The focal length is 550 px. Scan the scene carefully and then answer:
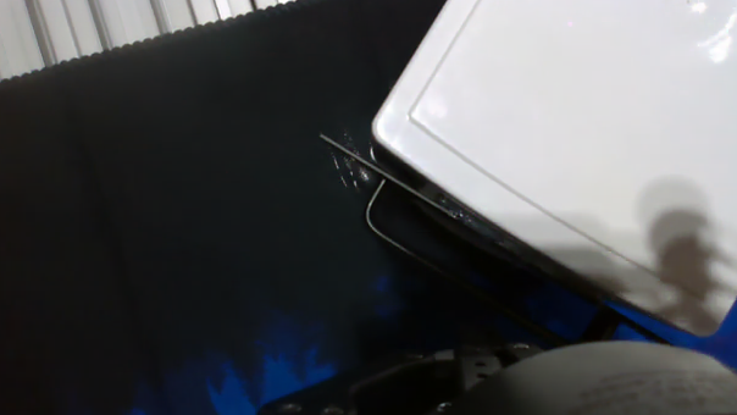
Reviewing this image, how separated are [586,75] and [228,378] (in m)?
0.333

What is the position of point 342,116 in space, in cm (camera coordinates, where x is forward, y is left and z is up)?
(42.5, 2.0, 7.0)

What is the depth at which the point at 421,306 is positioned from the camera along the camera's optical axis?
0.425 meters

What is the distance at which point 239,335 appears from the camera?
1.390 ft

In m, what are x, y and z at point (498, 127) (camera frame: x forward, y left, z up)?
(0.230, -0.054, 0.033)

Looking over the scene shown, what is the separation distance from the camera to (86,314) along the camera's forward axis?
0.423 meters

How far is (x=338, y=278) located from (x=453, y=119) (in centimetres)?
22.4

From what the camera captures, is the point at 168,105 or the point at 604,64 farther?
the point at 168,105

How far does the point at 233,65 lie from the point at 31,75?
15.1 centimetres

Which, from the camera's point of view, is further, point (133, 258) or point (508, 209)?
point (133, 258)

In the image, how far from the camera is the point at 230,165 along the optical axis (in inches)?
16.70

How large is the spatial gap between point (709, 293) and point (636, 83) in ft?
0.305

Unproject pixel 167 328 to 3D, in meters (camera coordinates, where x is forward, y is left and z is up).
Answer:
(0.423, 0.152, -0.092)

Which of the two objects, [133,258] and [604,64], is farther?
[133,258]

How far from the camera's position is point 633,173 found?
0.230 metres

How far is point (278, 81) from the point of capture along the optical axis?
425 millimetres

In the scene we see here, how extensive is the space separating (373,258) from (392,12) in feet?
0.621

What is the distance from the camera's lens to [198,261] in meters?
0.423

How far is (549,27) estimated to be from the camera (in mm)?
228

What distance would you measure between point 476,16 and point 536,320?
0.273m

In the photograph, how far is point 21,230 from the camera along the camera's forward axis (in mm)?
423
